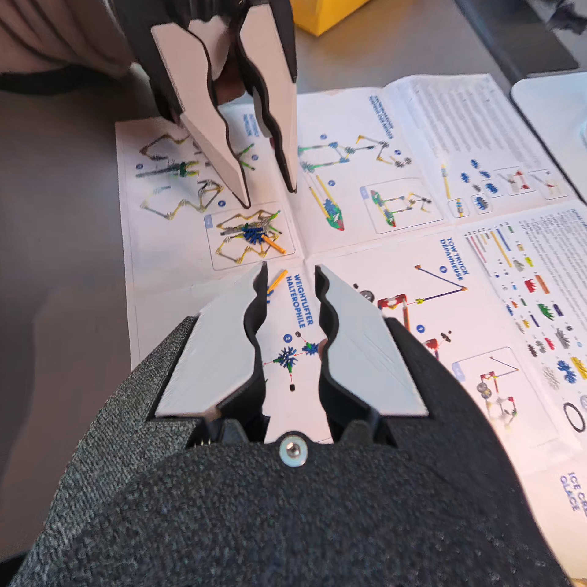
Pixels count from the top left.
Seen from the camera, the point at (43, 275) lies at a depth of 7.6 inches.
In the real scene, the point at (259, 375) and the point at (43, 275) are separated by 8.8 inches, point to point.
The point at (548, 325) is at a depth of 8.0 inches.
The point at (214, 270) sits 8.0 inches from the camera.
